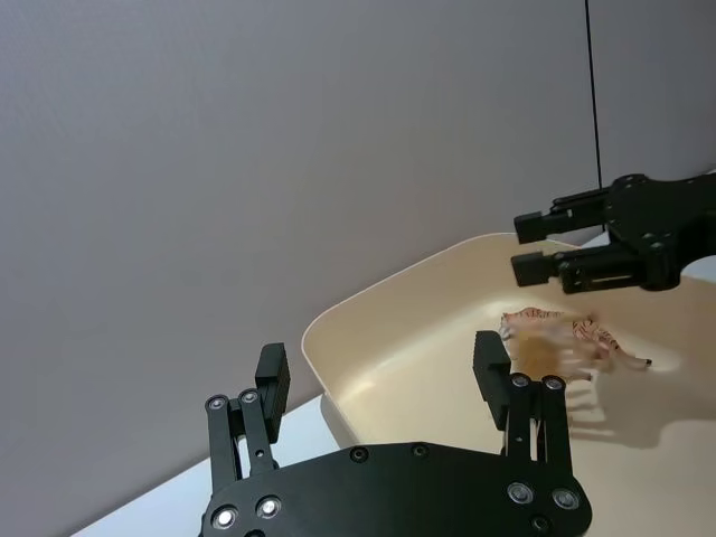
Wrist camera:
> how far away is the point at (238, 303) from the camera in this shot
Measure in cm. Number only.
36.2
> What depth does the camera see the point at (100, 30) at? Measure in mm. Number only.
275
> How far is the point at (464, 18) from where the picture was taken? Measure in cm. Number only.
39.1
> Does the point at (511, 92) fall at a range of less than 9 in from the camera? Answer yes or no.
No.
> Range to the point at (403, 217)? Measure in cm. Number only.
41.5
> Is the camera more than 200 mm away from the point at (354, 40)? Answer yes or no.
Yes.
